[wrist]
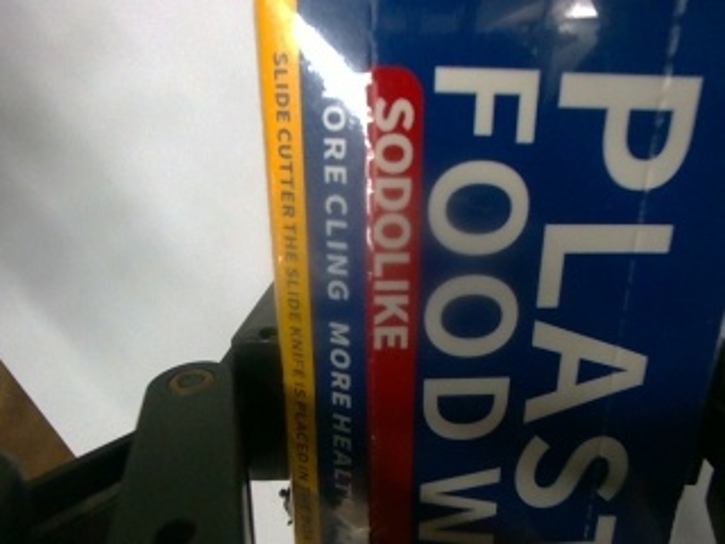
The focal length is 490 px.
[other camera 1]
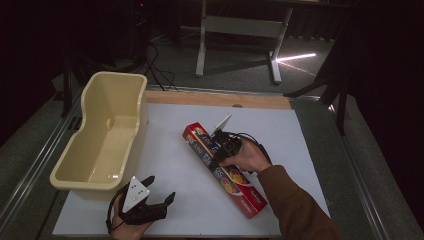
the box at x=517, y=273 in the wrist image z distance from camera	5.9 centimeters
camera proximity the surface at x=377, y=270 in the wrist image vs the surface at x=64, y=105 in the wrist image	The surface at x=377, y=270 in the wrist image
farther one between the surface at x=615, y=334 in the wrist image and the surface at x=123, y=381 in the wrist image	The surface at x=123, y=381 in the wrist image
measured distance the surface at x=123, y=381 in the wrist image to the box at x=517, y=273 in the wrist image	19.9 centimeters
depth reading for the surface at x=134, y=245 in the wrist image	19.7 centimeters
